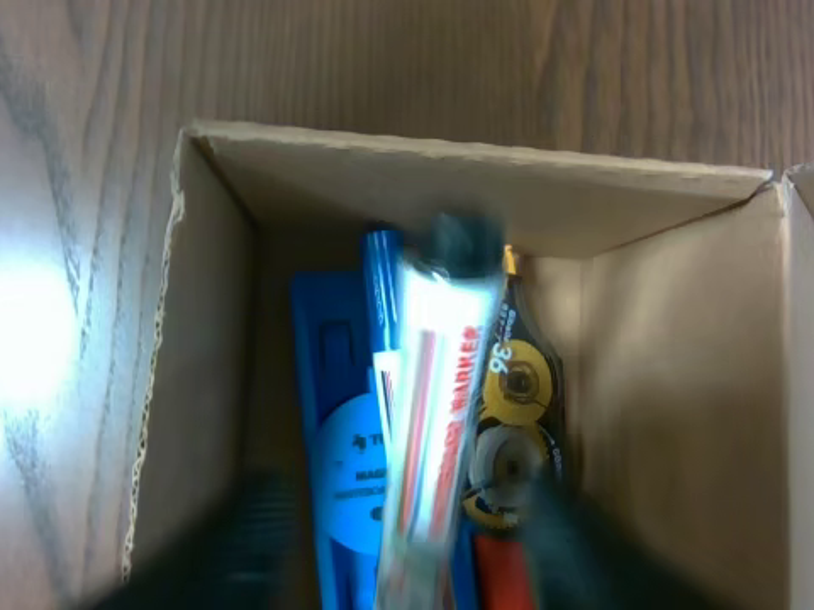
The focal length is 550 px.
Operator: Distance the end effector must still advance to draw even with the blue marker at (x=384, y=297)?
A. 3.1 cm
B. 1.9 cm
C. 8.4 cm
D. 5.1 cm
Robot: C
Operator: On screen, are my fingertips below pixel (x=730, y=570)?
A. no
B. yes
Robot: A
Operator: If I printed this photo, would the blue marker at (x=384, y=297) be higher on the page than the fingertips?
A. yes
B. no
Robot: A
